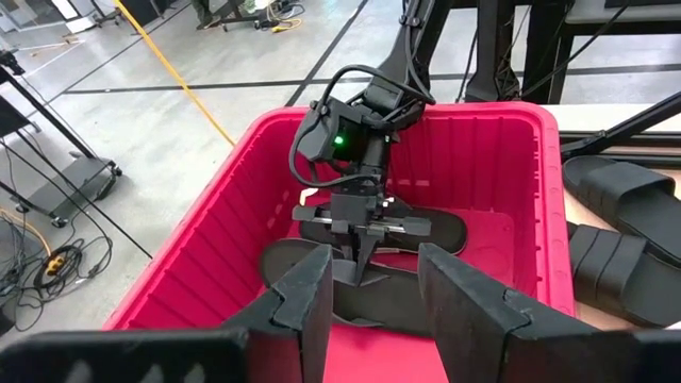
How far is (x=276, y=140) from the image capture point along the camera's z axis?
1.966 ft

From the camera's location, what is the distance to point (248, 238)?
54.6 cm

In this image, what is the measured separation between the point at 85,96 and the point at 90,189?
6.919 feet

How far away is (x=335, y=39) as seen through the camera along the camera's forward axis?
3244 millimetres

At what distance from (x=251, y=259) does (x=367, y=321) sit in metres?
0.21

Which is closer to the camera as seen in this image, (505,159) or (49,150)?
(505,159)

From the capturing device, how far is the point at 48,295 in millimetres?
1876

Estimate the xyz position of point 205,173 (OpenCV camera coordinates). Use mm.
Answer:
(-908, -140, 2269)

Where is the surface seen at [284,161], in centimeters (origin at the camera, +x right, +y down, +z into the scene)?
(-10.7, -6.2, 63.1)

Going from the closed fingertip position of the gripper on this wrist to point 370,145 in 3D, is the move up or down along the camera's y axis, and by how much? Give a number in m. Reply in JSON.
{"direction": "up", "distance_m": 0.083}

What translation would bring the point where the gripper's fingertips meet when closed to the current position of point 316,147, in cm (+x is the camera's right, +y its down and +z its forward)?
(-4.1, -7.3, 28.3)

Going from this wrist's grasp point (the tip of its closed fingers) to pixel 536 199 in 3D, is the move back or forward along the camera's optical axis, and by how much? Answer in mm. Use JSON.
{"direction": "forward", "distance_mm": 244}

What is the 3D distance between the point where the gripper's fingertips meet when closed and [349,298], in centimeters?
39.0

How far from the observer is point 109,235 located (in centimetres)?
207.9

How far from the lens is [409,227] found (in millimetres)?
421

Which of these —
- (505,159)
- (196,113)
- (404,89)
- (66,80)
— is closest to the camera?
(404,89)

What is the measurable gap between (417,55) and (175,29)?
17.787 feet

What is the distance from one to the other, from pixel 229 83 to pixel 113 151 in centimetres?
112.7

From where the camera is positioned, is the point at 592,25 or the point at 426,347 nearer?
the point at 426,347

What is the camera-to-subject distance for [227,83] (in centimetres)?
316.0

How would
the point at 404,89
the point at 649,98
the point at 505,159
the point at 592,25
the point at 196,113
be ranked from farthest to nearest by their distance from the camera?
the point at 196,113, the point at 649,98, the point at 592,25, the point at 505,159, the point at 404,89

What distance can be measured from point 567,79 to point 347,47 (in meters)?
1.78

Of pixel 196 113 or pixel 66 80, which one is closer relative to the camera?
pixel 196 113

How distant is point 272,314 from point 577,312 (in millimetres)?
519

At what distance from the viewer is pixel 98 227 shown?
7.073 ft

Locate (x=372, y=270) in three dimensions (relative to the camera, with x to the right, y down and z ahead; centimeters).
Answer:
(4.0, 10.2, 46.6)

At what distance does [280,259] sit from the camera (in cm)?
54.6
